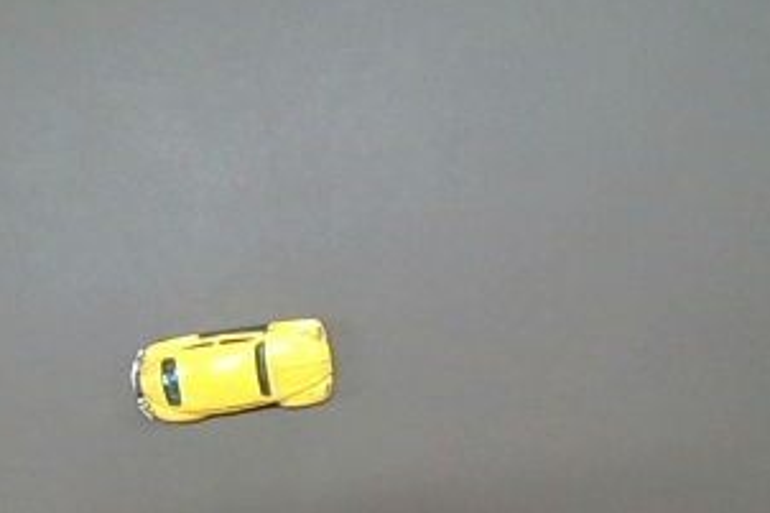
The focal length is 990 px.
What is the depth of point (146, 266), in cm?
55.6
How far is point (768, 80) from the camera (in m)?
0.544
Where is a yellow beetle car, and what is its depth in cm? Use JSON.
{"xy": [195, 376], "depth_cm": 53.3}
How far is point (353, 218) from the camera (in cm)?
55.3
